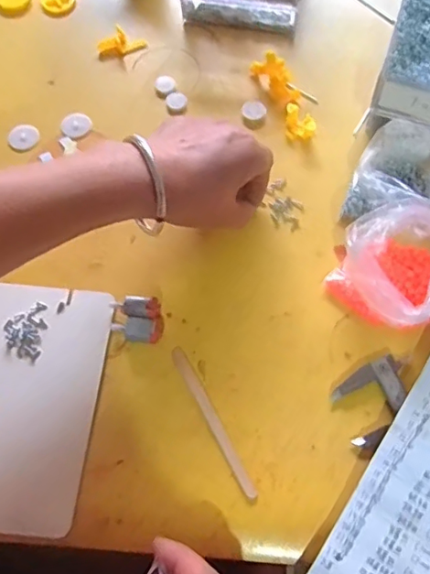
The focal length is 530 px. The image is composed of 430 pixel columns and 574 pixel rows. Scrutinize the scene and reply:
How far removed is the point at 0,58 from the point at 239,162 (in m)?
0.320

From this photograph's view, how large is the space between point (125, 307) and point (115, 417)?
8.3cm

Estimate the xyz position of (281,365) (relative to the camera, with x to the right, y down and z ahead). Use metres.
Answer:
(0.052, 0.061, 0.409)

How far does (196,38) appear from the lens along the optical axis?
0.560 meters

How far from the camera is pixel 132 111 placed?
20.42 inches

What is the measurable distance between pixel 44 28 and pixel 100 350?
0.364 meters

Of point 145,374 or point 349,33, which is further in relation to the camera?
point 349,33

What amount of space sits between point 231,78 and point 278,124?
2.95 inches

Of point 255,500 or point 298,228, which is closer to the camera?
point 255,500

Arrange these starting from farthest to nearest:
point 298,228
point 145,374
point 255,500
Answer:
point 298,228
point 145,374
point 255,500

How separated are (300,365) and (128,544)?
0.175 metres

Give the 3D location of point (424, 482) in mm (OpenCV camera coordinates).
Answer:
(143, 134, 355)

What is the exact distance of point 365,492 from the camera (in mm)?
356

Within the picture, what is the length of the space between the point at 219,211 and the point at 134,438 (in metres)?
0.175

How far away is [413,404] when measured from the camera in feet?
1.227

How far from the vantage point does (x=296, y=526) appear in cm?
36.1

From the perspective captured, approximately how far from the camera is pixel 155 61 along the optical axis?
0.543 metres

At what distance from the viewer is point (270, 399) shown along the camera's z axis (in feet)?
1.306

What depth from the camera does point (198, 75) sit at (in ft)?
1.749

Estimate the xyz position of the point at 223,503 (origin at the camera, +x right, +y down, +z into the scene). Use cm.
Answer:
(0.7, 15.0, 36.8)

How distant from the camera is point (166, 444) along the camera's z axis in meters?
0.386

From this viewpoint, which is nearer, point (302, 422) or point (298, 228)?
point (302, 422)

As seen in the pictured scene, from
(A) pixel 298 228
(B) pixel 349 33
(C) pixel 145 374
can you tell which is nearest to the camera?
(C) pixel 145 374
